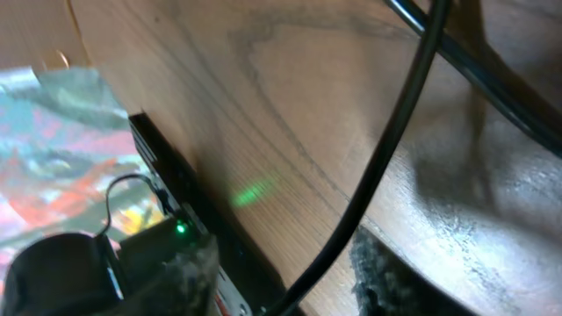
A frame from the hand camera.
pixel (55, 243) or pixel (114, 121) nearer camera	Pixel (55, 243)
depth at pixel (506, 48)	0.068 m
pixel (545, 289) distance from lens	0.080 m
